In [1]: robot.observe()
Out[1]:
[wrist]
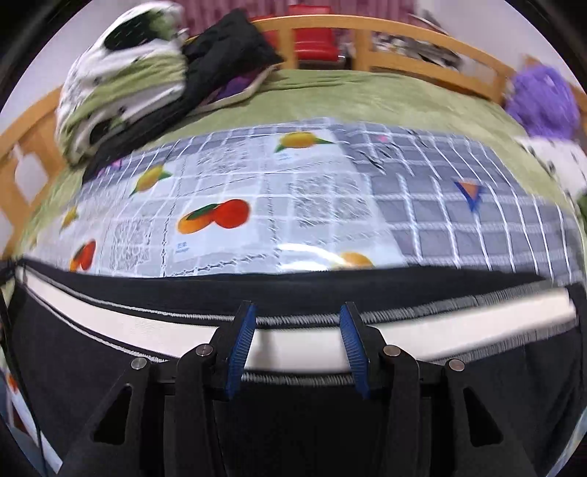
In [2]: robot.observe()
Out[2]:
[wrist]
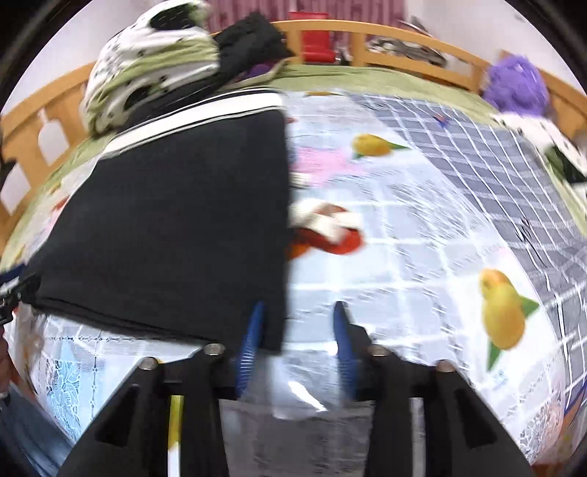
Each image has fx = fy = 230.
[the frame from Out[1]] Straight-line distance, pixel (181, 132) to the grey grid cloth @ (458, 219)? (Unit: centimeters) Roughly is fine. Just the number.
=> 56
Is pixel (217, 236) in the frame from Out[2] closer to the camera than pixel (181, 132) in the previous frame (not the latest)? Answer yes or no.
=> yes
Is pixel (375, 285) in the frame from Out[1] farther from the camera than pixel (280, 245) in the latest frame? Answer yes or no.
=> yes
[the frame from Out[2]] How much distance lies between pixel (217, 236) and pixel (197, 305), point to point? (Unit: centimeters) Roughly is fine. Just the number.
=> 4
